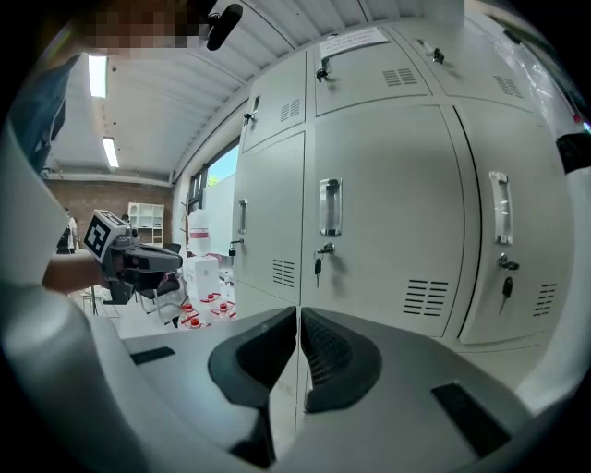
So how far away from us is the spot at (330, 219) in this picture?
26.8 cm
So how far away from us is the spot at (210, 296) in this picture?
123.1 cm
So how far away from us is the spot at (208, 127) in this picture?
173.4 cm
So how far away from us is the spot at (350, 287) in this picture?
24.6 cm
So how far away from us is the spot at (263, 272) in this picture?
38.2 cm
So how far away from us is the spot at (253, 147) in this picture?
41.0 cm
Range to the spot at (400, 194)?
19.6 cm
